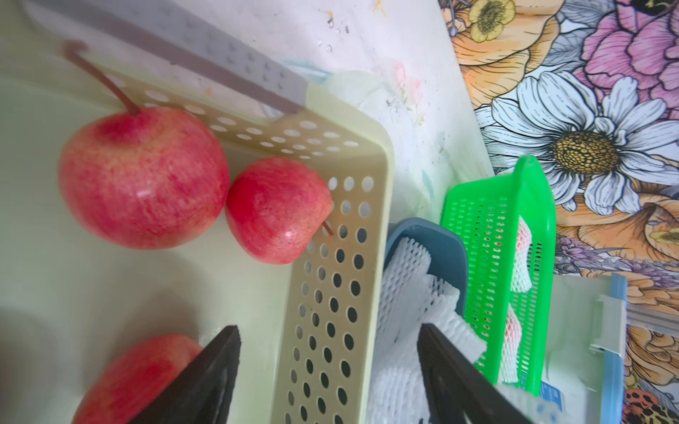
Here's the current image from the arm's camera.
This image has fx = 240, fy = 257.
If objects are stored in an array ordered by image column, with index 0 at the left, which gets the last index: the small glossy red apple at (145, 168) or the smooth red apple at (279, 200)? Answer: the smooth red apple
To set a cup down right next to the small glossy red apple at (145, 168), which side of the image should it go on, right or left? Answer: left
